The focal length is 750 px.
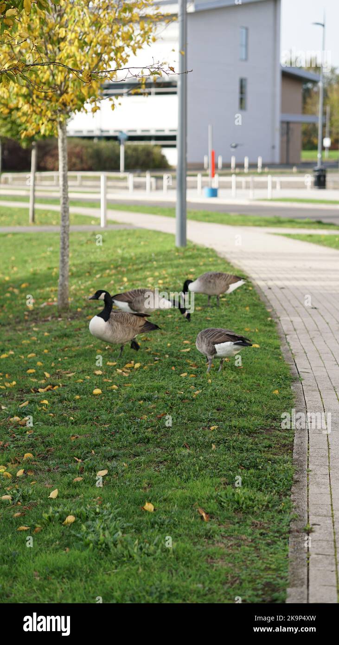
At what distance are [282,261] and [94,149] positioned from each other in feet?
133

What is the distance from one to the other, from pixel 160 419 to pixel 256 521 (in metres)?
2.13

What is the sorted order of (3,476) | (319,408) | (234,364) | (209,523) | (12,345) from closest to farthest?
1. (209,523)
2. (3,476)
3. (319,408)
4. (234,364)
5. (12,345)

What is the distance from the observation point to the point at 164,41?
54906 mm

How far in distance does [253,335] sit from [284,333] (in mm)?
582

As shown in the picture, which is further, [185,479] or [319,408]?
[319,408]

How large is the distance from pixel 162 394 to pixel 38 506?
2.46 metres

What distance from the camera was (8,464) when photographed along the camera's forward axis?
5828 millimetres

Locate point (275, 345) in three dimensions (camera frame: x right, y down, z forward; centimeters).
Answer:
(125, 27, 891)

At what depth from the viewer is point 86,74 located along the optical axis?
568cm

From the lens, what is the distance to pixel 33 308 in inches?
500

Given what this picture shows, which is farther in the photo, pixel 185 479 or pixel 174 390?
pixel 174 390

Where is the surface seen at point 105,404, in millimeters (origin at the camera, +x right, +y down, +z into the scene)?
(-604, 772, 7109)

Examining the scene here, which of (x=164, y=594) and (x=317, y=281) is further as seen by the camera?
(x=317, y=281)

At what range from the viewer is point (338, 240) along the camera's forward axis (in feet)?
61.7

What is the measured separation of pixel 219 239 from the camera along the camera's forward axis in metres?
19.0

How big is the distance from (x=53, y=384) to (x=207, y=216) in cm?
1824

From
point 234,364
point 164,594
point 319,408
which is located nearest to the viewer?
point 164,594

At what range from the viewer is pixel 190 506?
15.8ft

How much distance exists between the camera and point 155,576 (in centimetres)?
399

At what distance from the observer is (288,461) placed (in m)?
5.54

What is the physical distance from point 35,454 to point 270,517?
2182 millimetres

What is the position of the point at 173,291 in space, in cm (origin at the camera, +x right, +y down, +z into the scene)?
(6, -49, 1177)
